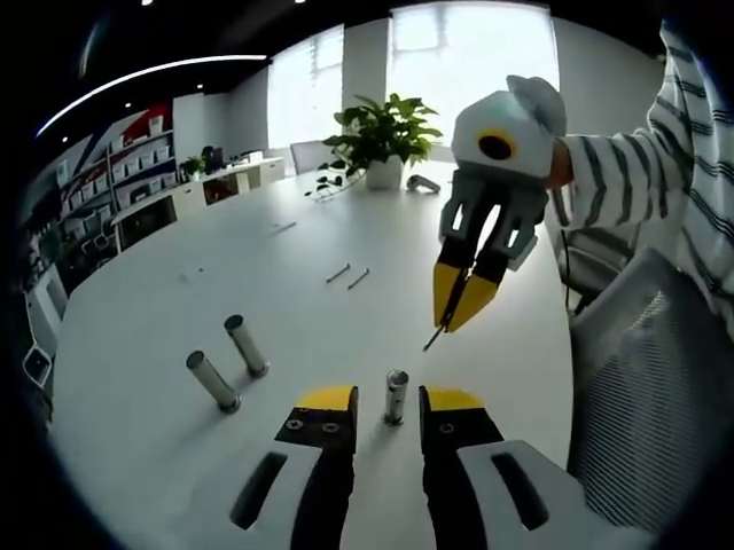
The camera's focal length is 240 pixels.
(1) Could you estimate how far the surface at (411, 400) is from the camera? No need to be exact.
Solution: The depth is 0.19 meters.
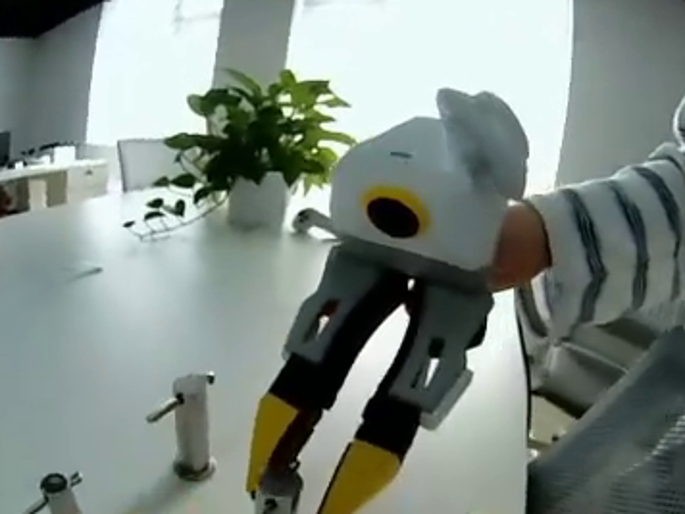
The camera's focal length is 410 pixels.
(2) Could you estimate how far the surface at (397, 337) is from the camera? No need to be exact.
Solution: The depth is 0.46 meters.
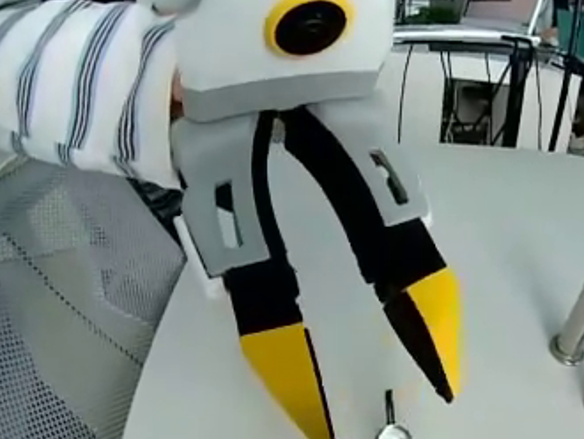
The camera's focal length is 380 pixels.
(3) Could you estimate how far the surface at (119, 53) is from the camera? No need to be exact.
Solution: The depth is 0.18 meters.
